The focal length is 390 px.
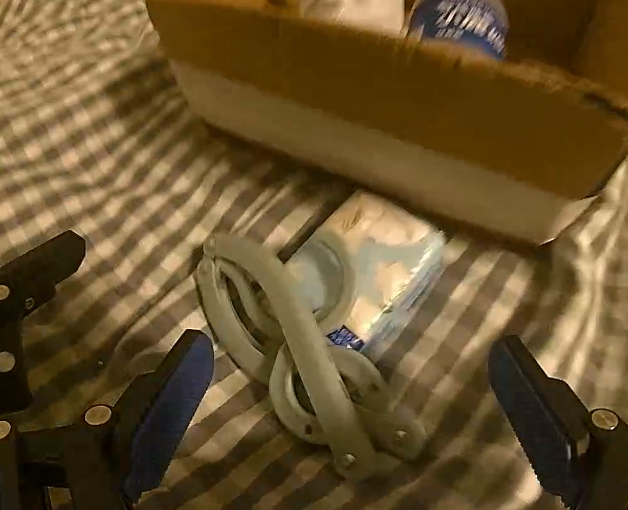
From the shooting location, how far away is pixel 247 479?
139mm

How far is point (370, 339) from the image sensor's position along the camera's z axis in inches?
6.02

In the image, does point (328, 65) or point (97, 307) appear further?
point (97, 307)

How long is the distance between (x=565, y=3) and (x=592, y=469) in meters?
0.28

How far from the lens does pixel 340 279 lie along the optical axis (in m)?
0.16

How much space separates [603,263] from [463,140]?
104 mm

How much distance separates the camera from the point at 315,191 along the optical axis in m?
0.20

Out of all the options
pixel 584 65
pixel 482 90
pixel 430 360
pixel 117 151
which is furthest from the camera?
pixel 117 151

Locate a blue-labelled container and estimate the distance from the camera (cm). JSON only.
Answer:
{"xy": [460, 16], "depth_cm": 16.7}

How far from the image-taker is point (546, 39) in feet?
0.73

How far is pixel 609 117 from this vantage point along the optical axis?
0.283 ft

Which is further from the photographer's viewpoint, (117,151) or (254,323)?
(117,151)

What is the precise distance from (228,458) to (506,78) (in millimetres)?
172

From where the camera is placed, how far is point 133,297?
190 millimetres

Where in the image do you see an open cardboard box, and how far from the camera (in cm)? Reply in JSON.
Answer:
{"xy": [385, 109], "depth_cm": 13.6}

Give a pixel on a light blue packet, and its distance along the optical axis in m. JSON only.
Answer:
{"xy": [390, 273], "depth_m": 0.160}

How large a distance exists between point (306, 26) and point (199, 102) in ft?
0.35

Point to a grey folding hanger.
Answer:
[302,355]

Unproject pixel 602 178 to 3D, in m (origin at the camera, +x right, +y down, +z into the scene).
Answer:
(0.103, -0.026, 0.109)

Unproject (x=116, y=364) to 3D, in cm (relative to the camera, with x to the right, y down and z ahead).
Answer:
(-10.1, 5.6, 17.5)

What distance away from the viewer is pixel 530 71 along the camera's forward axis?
0.303ft
